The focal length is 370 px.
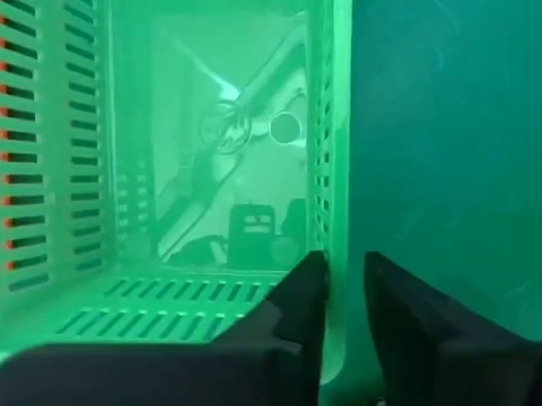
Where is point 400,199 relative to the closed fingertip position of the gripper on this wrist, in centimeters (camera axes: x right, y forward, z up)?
(3.0, 3.3, 2.2)

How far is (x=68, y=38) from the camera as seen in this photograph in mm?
137

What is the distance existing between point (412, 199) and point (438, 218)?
0.042ft

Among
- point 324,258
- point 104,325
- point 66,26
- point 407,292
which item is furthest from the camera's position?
point 66,26

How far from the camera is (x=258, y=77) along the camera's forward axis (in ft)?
0.462

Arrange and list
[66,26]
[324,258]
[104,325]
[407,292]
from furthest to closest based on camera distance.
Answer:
[66,26] > [104,325] > [324,258] > [407,292]

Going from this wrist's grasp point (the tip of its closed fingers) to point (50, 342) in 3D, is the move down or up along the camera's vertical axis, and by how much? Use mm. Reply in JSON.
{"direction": "down", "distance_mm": 21}

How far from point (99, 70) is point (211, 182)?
0.061 meters

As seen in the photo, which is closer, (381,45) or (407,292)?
(407,292)

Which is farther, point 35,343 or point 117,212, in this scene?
point 117,212

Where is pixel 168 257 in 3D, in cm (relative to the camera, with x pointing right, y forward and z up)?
(-4.1, 15.3, -2.2)

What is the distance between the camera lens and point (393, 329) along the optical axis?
0.072 meters

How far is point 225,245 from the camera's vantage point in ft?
0.487

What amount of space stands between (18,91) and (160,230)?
0.065 m

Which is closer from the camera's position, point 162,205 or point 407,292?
point 407,292

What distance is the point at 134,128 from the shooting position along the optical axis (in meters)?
0.151

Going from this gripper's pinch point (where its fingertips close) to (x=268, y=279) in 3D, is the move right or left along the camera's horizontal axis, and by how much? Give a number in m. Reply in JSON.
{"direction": "left", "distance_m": 0.022}

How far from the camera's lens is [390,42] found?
0.139m

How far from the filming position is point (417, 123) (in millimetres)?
139

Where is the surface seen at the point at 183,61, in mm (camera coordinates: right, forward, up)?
(-33, 145, 55)

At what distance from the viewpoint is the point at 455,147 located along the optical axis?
0.136m

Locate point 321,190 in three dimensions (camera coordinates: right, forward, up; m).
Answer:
(0.016, 0.112, 0.004)

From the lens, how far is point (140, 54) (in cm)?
14.8

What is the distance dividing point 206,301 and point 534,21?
0.161m

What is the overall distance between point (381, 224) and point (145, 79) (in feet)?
0.358

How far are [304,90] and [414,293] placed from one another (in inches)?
3.63

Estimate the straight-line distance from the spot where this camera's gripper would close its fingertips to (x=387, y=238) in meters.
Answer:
0.044
